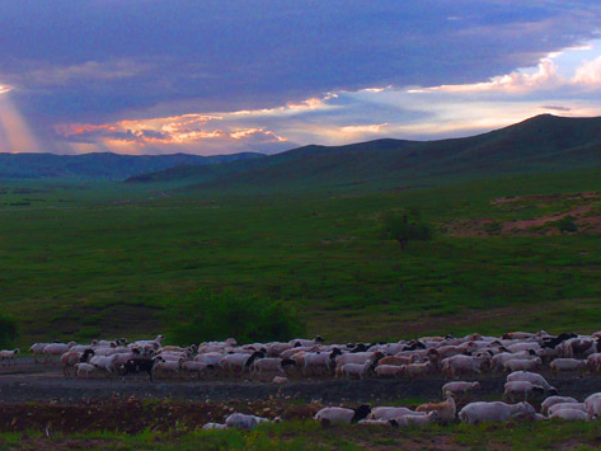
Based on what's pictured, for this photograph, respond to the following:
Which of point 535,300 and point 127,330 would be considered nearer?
point 127,330

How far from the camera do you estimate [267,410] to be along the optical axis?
55.5 feet

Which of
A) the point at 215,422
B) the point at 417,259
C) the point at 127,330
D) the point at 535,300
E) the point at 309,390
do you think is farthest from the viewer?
the point at 417,259

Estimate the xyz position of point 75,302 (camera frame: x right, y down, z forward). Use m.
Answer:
(-12.09, 4.21, 44.46)

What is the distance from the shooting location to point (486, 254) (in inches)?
2659

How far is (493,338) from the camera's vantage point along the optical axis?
27.3 meters

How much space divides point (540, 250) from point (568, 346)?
4404 cm

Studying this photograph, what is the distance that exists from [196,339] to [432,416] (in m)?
18.6

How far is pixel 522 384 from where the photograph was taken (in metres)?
18.8

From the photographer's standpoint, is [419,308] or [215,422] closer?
[215,422]

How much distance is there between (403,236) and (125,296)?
3081cm

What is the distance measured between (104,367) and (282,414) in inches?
348

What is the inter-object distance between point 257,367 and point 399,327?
1651 centimetres

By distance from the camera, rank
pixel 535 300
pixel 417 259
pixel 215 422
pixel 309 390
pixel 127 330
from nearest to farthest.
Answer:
1. pixel 215 422
2. pixel 309 390
3. pixel 127 330
4. pixel 535 300
5. pixel 417 259

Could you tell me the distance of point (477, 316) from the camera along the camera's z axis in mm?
41949

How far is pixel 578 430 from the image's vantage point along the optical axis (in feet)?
47.3

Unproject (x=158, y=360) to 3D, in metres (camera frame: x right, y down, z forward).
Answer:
(-4.02, 3.83, 23.66)

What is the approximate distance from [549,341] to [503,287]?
83.6 feet

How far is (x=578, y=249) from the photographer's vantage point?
68123 millimetres

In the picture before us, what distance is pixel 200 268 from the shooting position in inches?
2422

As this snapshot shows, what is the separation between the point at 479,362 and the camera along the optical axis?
899 inches

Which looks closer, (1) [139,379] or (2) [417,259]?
(1) [139,379]

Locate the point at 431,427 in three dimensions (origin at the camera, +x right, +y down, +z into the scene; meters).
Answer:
(2.19, 3.45, 14.96)
